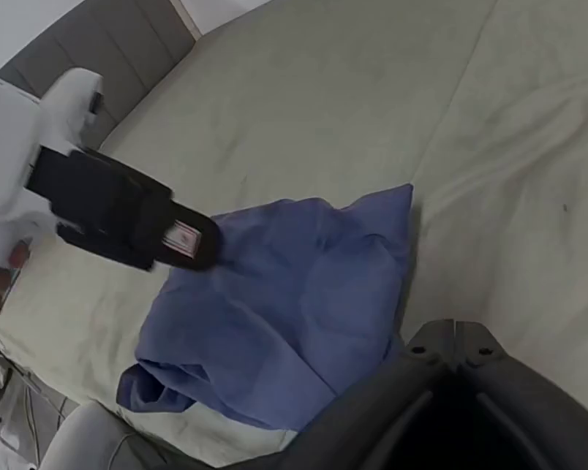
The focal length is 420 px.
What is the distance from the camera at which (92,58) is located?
109.3cm

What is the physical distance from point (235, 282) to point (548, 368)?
19.3 centimetres

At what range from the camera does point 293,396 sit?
0.763ft

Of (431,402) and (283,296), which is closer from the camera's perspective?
(431,402)

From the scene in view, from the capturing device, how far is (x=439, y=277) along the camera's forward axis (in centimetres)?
26.5

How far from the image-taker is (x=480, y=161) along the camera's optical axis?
0.982ft

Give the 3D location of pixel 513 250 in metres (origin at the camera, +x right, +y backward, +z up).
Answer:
(0.138, -0.241, -0.014)

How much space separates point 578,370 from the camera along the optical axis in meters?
0.179

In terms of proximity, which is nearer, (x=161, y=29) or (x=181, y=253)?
(x=181, y=253)

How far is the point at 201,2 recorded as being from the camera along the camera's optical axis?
1.337 metres

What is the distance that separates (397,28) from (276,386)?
0.520 m

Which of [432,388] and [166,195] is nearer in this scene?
[432,388]

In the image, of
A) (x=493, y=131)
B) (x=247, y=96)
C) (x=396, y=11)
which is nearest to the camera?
(x=493, y=131)

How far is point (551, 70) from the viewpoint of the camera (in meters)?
0.312

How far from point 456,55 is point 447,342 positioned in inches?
16.43

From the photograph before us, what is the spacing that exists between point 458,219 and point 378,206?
0.202ft

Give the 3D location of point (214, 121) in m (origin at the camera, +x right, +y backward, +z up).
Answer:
(-0.138, -0.680, 0.179)

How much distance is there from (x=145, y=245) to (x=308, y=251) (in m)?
0.102

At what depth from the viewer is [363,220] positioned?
0.272 metres

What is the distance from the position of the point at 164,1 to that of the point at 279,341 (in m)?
1.425

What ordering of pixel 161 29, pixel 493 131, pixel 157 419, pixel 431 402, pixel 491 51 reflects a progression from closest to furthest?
pixel 431 402 < pixel 493 131 < pixel 157 419 < pixel 491 51 < pixel 161 29

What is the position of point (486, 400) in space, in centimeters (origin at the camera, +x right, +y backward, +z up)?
(3.4, -7.2, -3.4)

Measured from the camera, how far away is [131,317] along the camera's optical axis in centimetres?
45.3
